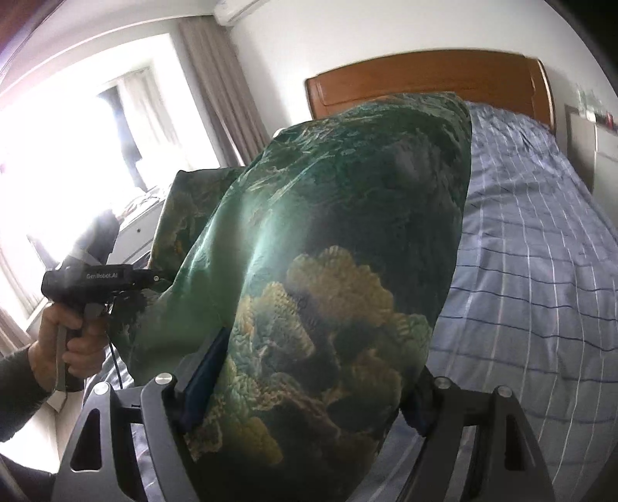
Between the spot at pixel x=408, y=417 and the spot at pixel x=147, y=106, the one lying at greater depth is the spot at pixel x=147, y=106.
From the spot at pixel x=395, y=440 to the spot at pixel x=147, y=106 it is 3.211 m.
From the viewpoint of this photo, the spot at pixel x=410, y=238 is 0.073 m away.
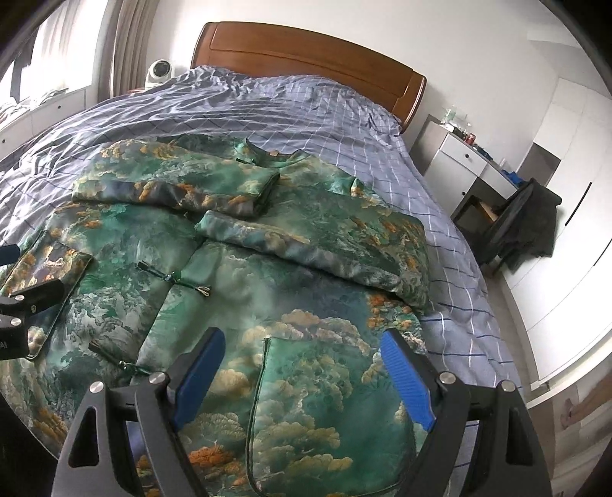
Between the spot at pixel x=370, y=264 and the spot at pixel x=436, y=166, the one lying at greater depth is the spot at pixel x=436, y=166.
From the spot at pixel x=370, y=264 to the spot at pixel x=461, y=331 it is 0.180 m.
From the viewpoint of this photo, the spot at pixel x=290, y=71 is 1.298 m away.
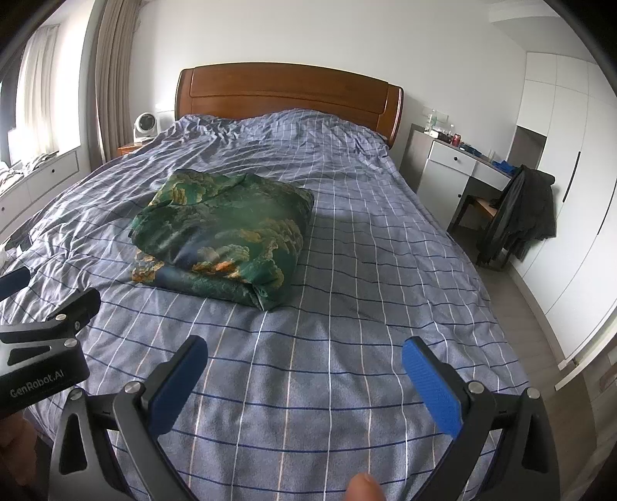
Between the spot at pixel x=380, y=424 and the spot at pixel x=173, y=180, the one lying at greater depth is the spot at pixel x=173, y=180.
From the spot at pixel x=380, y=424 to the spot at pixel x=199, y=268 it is 0.312 m.
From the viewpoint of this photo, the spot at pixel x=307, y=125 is 1.305 m away.
